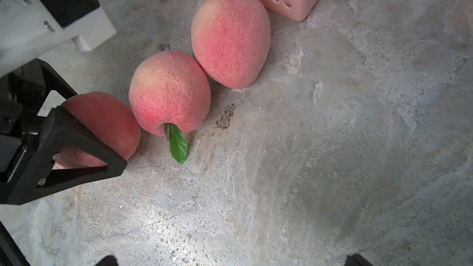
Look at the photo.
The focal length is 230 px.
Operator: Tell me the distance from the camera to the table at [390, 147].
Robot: 0.194 m
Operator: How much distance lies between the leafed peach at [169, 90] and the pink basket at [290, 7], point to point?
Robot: 0.141 m
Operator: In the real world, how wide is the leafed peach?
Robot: 0.072 m
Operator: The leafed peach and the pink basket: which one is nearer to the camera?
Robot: the leafed peach
